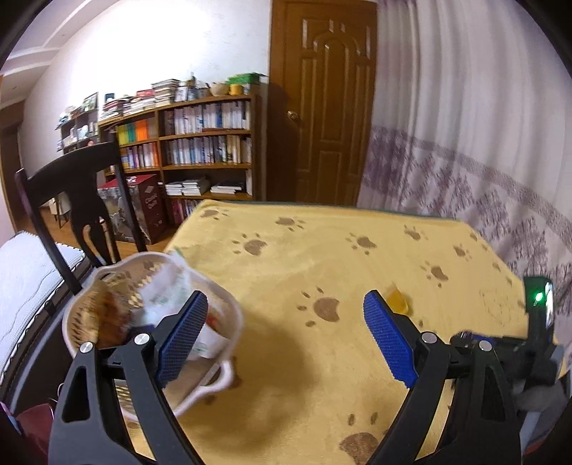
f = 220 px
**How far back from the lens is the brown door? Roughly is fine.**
That's 1.47 metres.

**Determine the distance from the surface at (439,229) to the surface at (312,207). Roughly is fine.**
Somewhere around 0.36 metres.

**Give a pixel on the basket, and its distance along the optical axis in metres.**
(229,314), 0.20 metres

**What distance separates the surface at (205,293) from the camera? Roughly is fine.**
Around 0.22 metres.

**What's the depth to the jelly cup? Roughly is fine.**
0.27 metres from the camera.

